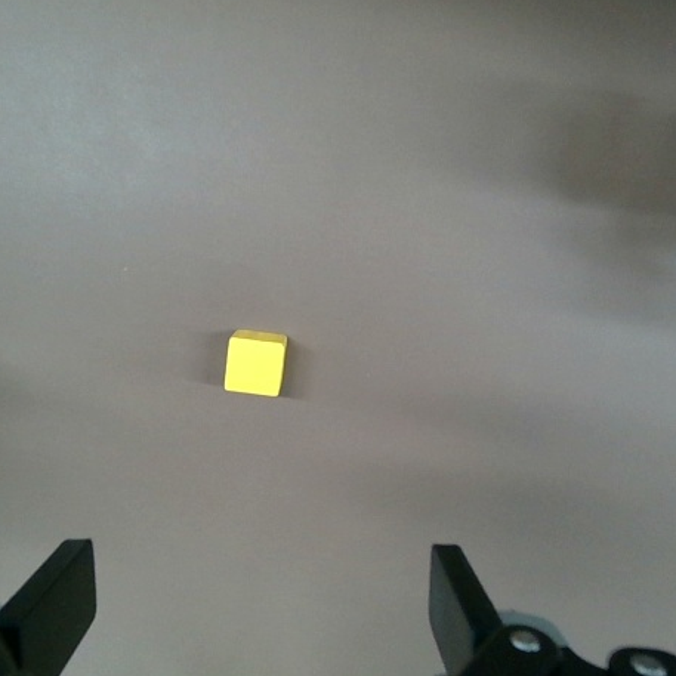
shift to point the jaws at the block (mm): left 31, then up 6
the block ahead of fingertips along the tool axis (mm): 352
